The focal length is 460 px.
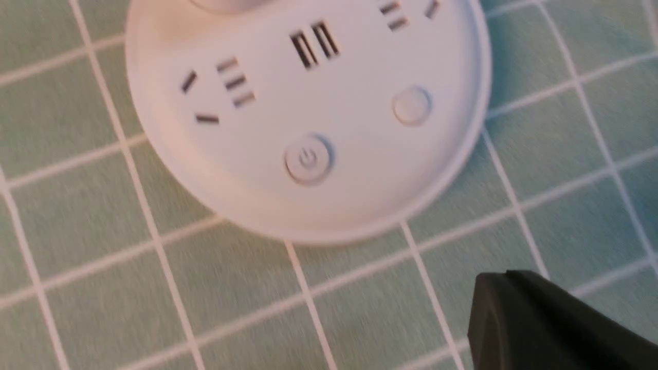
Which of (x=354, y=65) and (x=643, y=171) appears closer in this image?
(x=354, y=65)

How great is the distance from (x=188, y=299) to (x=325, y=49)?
108 mm

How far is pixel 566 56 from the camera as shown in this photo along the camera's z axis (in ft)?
0.677

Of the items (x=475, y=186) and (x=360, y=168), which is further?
(x=475, y=186)

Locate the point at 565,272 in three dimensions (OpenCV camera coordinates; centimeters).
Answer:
(9.8, 3.4, 19.5)

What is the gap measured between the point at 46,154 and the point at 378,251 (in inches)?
5.31

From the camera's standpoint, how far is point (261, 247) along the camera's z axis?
0.606 ft

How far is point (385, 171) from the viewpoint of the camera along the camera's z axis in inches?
6.49

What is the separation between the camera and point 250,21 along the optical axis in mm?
165

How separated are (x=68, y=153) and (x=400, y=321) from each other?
0.146 meters

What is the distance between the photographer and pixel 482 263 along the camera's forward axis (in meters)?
0.192

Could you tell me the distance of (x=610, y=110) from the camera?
0.675 ft

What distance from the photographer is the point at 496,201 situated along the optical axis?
196mm

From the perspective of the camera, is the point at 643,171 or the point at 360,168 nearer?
the point at 360,168

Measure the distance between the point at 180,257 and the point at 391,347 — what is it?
0.090 meters

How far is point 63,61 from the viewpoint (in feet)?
0.605

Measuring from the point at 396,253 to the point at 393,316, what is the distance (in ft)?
0.083

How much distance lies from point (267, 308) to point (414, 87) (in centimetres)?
10.1

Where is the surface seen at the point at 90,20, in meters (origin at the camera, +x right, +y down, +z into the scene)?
(-0.096, -0.068, 0.187)

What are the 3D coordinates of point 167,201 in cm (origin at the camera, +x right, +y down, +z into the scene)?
(-6.4, 0.4, 18.3)

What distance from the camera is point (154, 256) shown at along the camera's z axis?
181 millimetres
